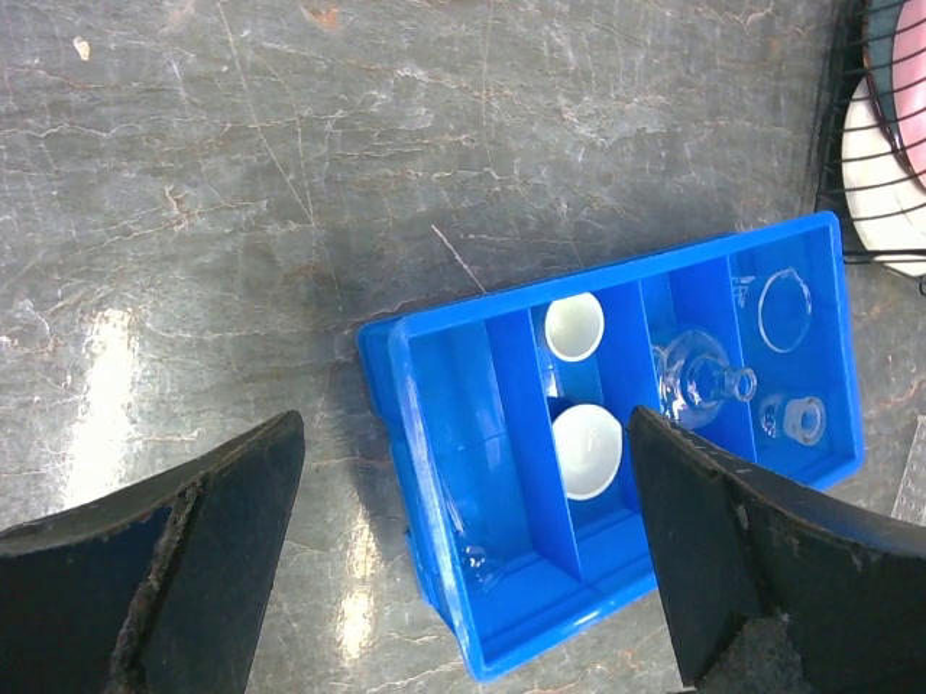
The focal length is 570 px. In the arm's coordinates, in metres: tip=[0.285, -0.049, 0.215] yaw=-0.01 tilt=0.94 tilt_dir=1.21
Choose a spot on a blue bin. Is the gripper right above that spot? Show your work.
Blue bin: pixel (457, 372)
Spot straight below the gripper: (320, 375)
Error right in the image ~ 0.088 m
Error up in the image ~ 0.000 m
Image right, in the arm's axes = (cos(yaw), sin(yaw)) = (cos(-0.01), sin(-0.01)) = (1.000, -0.010)
Image up, in the arm's axes = (-sin(yaw), cos(yaw)) = (0.010, 1.000)
Move = error right * image right + error up * image up = 0.088 * (1.000, -0.010) + 0.000 * (0.010, 1.000) = (0.088, -0.001) m
Target = tip + move = (0.285, -0.049) + (0.088, -0.001) = (0.373, -0.050) m
Distance to move = sqrt(0.088**2 + (-0.001)**2) = 0.088 m
Lined up (within 0.02 m)? 0.088 >= 0.02, so no
